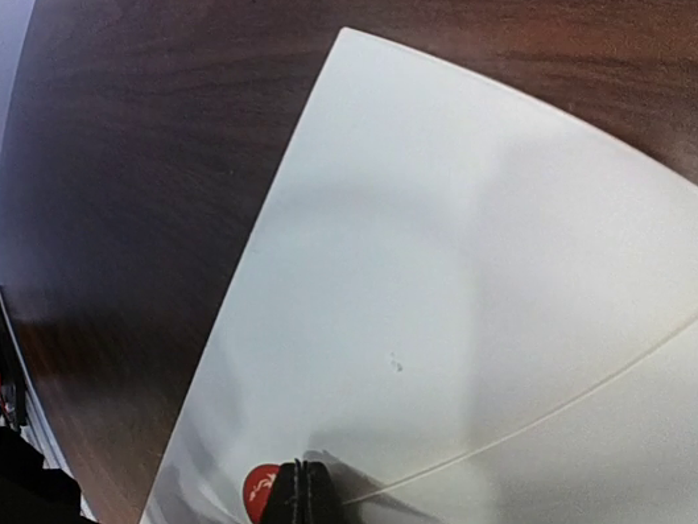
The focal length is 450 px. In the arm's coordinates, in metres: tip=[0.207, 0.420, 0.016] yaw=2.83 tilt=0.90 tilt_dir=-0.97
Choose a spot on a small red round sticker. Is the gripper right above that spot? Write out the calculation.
Small red round sticker: at (257, 485)
Spot straight below the gripper: (318, 476)
Gap right in the image ≈ -0.020 m
Gap up in the image ≈ -0.007 m
Image right, in the arm's axes = (cos(yaw), sin(yaw)) = (cos(2.83), sin(2.83)) = (-0.952, 0.307)
Image up, in the arm's axes = (-sin(yaw), cos(yaw)) = (-0.307, -0.952)
Move = gap right × image right + gap up × image up = -0.020 × (-0.952, 0.307) + (-0.007) × (-0.307, -0.952) = (0.021, 0.001) m
Goal = tip + move = (0.207, 0.420) + (0.021, 0.001) = (0.228, 0.421) m
Length of the move = √(0.021² + 0.001²) = 0.021 m
Lined up (within 0.02 m)? 0.021 ≥ 0.02, so no
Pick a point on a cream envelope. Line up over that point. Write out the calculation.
Cream envelope: at (463, 322)
Spot straight below the gripper: (318, 476)
Gap right in the image ≈ 0.036 m
Gap up in the image ≈ 0.039 m
Image right, in the arm's axes = (cos(yaw), sin(yaw)) = (cos(2.83), sin(2.83)) = (-0.952, 0.307)
Image up, in the arm's axes = (-sin(yaw), cos(yaw)) = (-0.307, -0.952)
Move = gap right × image right + gap up × image up = 0.036 × (-0.952, 0.307) + 0.039 × (-0.307, -0.952) = (-0.046, -0.026) m
Goal = tip + move = (0.207, 0.420) + (-0.046, -0.026) = (0.161, 0.394) m
Length of the move = √((-0.046)² + (-0.026)²) = 0.053 m
Lined up already (within 0.02 m)? 0.053 ≥ 0.02, so no
